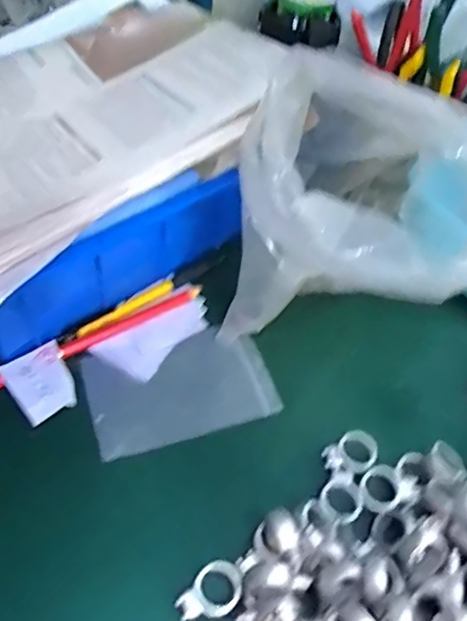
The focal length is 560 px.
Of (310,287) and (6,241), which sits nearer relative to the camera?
(6,241)

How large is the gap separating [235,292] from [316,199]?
13.9 cm

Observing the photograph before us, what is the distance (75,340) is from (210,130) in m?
0.18

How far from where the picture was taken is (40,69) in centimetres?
43.4

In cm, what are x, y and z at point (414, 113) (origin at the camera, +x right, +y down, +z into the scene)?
(11.3, -12.3, 34.5)

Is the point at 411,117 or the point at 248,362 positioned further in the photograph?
the point at 248,362

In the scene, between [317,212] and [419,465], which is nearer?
[317,212]

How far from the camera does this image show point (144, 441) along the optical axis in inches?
14.72

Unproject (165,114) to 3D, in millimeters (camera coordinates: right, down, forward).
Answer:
(-47, -134, 383)

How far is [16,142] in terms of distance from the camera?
0.40 meters

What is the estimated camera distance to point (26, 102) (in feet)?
1.38

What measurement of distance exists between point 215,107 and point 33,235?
0.493 ft

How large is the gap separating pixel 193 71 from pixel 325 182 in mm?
142

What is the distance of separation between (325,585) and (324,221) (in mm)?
195

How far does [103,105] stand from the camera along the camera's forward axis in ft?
1.33

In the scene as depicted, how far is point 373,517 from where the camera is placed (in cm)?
34.8

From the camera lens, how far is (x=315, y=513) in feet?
1.11

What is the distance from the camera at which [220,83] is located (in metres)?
0.39

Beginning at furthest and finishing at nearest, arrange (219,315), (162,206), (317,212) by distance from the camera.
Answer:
(219,315) → (162,206) → (317,212)

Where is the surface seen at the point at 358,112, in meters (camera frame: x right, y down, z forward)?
(0.082, -0.131, 0.366)

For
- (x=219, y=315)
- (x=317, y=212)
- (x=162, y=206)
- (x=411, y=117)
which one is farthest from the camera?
(x=219, y=315)

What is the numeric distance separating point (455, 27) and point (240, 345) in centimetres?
39.5

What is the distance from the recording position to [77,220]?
34.4 cm
